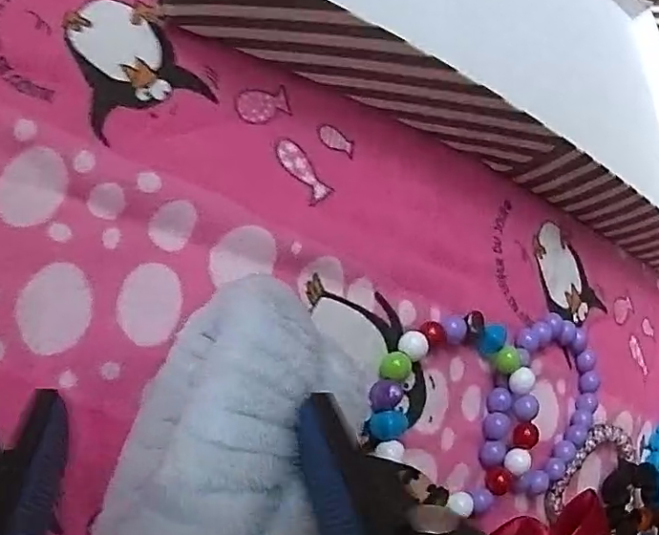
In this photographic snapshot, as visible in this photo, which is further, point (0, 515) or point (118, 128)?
point (118, 128)

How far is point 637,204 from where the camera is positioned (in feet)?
0.75

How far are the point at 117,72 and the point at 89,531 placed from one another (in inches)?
5.05

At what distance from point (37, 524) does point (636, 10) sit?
1.564 feet

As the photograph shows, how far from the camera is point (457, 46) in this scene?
0.802 ft

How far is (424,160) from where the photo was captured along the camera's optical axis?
212 mm

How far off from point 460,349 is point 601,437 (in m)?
0.08

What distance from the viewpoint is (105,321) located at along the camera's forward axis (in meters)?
0.14

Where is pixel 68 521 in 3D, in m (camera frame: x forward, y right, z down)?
(0.121, -0.059, 0.061)

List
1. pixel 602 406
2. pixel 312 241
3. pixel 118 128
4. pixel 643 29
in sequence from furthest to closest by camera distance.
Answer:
1. pixel 643 29
2. pixel 602 406
3. pixel 312 241
4. pixel 118 128

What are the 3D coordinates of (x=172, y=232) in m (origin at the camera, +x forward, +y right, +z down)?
(0.153, -0.042, -0.009)

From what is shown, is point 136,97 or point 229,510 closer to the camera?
point 229,510

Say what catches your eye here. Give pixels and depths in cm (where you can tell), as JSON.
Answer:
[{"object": "purple bead bracelet", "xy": [562, 409]}, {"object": "multicolour bead bracelet", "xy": [409, 399]}, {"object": "fluffy pale-blue scrunchie", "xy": [227, 495], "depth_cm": 9.6}, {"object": "empty striped box", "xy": [418, 65], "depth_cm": 17.7}]

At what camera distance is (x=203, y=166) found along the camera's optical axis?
0.542ft

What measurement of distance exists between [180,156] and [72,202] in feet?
0.12

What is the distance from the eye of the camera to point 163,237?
0.15 meters

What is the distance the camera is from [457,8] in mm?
254

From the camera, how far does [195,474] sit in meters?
0.10
